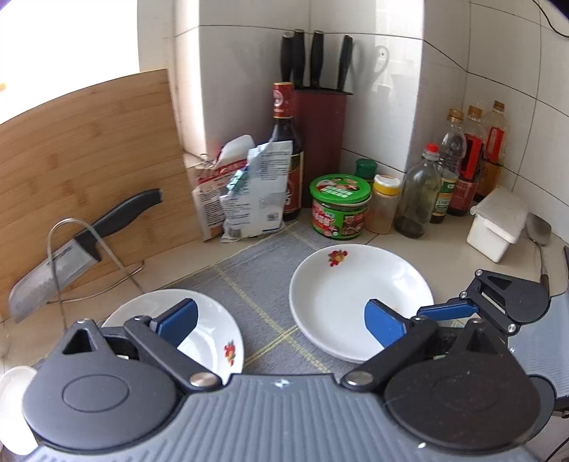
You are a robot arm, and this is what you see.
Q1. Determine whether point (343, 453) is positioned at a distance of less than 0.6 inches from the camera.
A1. No.

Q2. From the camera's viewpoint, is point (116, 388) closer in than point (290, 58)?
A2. Yes.

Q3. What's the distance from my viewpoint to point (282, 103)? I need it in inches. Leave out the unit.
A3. 15.0

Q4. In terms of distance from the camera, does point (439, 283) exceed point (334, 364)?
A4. Yes.

